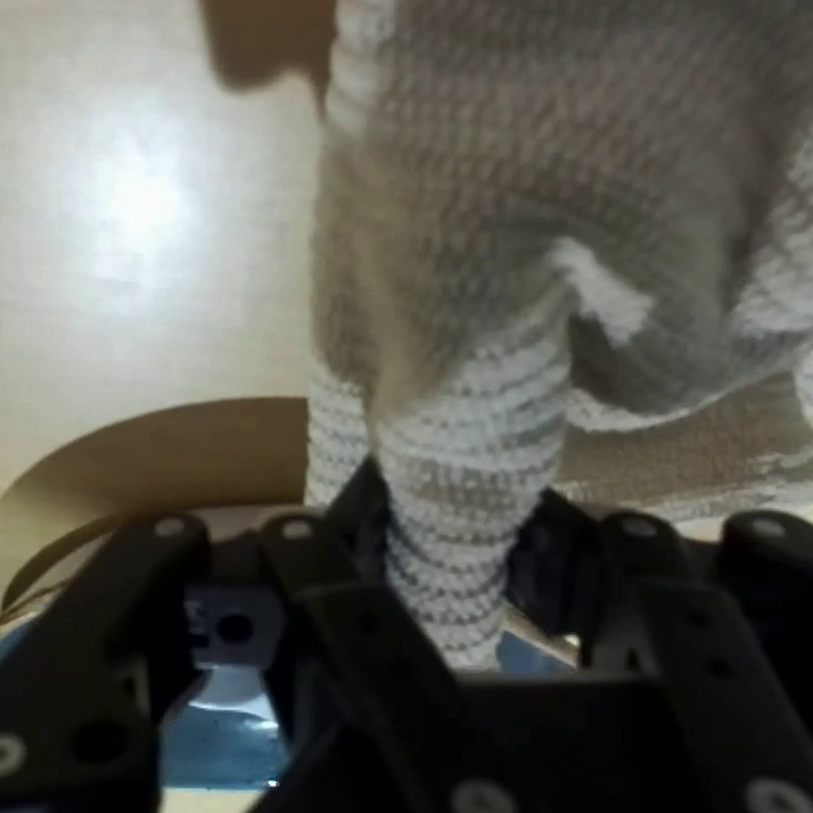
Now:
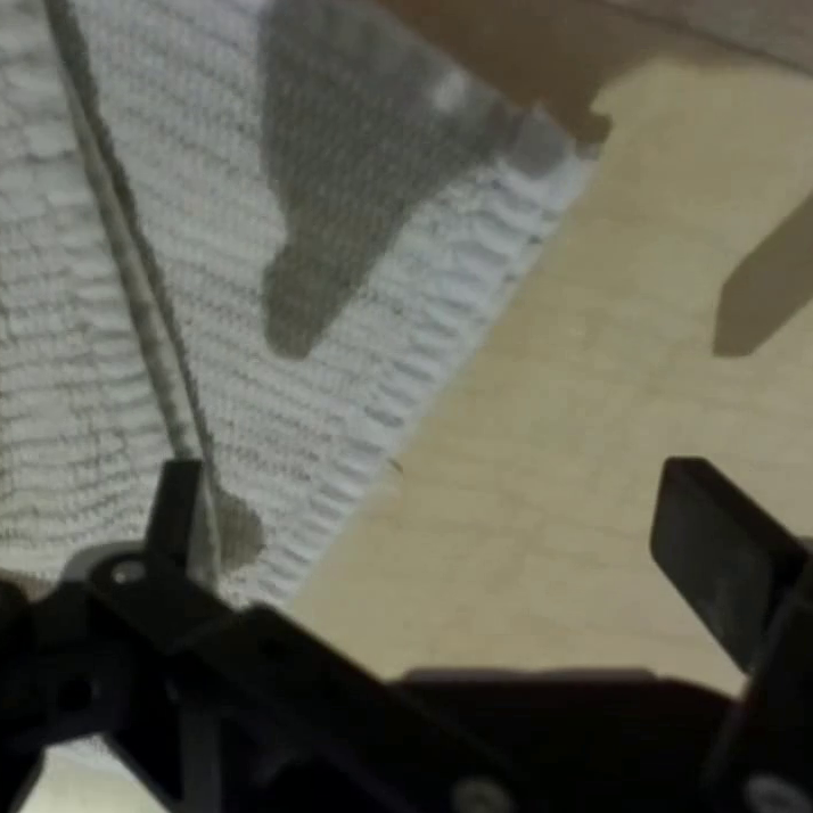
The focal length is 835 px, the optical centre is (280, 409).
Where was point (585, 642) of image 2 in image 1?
out of view
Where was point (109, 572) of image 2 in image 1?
on the gripper
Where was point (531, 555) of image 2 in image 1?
out of view
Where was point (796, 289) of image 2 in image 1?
out of view
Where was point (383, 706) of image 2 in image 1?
on the gripper
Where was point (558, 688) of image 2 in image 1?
on the gripper
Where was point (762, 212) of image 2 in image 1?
out of view
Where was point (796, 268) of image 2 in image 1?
out of view
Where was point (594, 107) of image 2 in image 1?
out of view
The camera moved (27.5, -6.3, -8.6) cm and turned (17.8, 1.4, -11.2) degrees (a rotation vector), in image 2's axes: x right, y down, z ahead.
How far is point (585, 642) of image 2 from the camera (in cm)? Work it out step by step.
Match in image 1: out of view, so can't triangulate
Estimated depth ~ 22.5 cm
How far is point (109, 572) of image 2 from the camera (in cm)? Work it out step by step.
Match in image 1: it moves with the camera, so can't triangulate
Estimated depth ~ 11.4 cm
